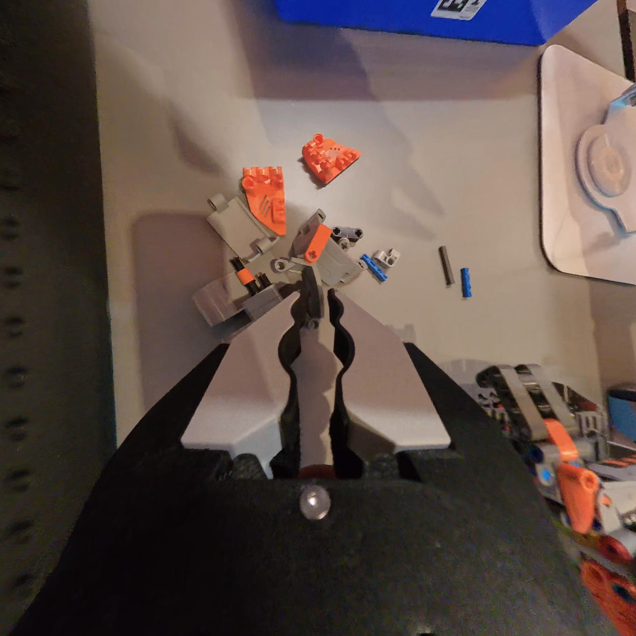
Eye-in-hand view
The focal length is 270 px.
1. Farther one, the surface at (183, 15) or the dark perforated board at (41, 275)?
the surface at (183, 15)
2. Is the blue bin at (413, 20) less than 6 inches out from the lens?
no
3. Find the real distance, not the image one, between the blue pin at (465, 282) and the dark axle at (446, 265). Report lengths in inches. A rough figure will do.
1 inch
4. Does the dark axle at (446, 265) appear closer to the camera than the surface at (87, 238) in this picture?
no
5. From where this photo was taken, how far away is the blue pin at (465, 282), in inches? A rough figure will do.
8 inches
